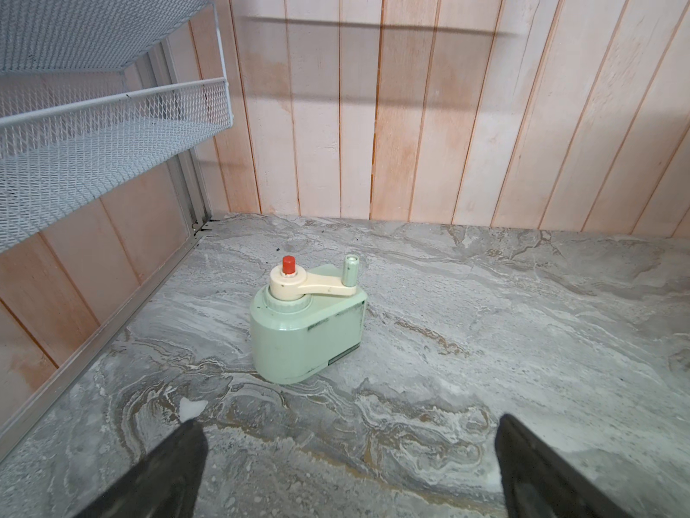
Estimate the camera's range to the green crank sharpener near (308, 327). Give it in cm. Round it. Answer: 20
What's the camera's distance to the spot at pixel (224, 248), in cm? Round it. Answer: 39
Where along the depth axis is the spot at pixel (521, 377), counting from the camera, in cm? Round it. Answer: 24
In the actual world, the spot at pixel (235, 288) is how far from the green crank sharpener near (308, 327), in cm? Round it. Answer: 16
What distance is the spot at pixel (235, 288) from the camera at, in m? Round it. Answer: 0.32
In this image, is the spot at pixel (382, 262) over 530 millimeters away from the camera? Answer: Nope.
